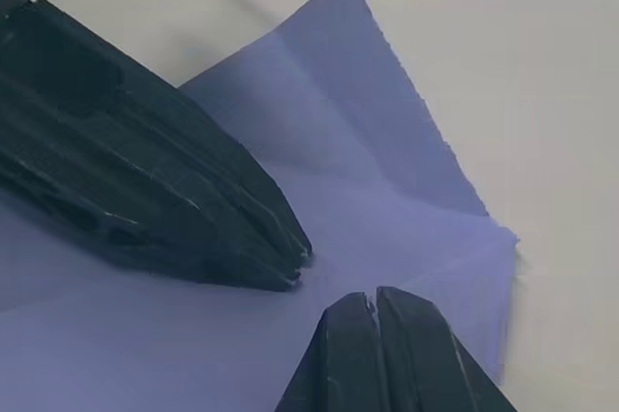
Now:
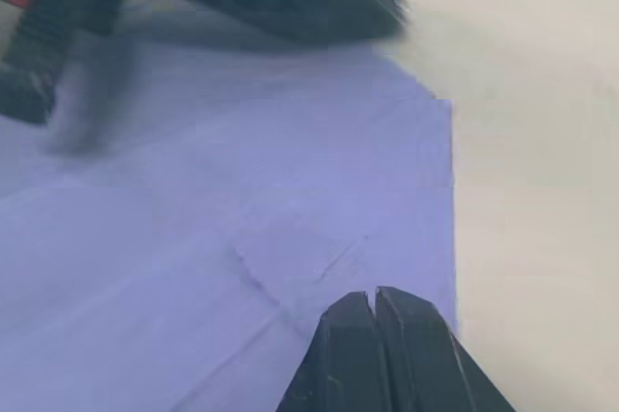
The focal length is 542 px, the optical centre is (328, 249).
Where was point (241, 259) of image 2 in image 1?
hidden
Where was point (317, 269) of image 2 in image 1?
hidden
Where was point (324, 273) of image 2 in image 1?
hidden
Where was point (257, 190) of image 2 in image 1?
hidden
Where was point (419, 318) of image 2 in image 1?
on the gripper
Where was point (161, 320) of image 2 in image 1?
out of view
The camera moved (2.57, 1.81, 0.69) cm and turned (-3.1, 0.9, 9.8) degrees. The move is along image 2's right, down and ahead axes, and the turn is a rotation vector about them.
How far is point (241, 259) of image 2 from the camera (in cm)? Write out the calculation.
Match in image 1: hidden, so can't triangulate
Depth by eye ≈ 11.1 cm
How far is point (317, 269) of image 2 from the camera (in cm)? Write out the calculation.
Match in image 1: hidden, so can't triangulate
Depth by eye ≈ 11.0 cm
